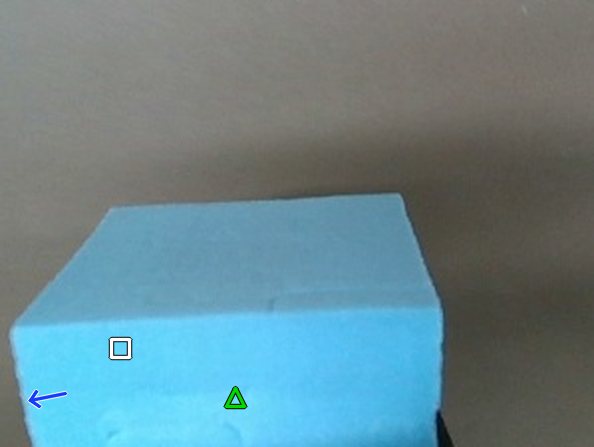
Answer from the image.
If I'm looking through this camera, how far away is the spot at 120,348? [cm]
11.6 centimetres.

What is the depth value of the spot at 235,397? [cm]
11.9 centimetres.

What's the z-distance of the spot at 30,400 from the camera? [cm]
11.8 centimetres.

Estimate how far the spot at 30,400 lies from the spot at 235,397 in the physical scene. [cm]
3.0 centimetres.

